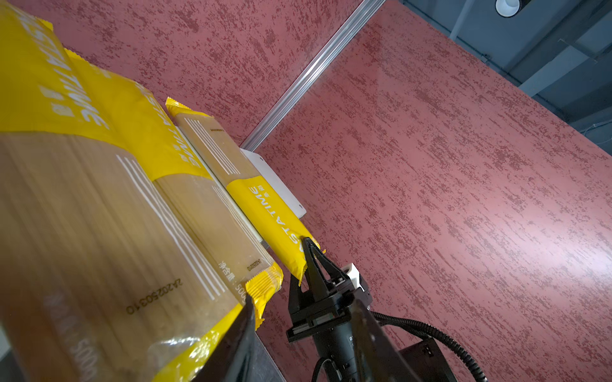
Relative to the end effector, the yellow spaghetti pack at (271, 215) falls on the left.
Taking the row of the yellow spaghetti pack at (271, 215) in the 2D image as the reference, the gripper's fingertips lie below it.
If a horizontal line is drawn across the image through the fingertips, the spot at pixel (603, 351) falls below it.
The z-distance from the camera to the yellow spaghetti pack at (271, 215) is 11 in.
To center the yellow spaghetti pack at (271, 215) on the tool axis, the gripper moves 2 in left and 3 in down.
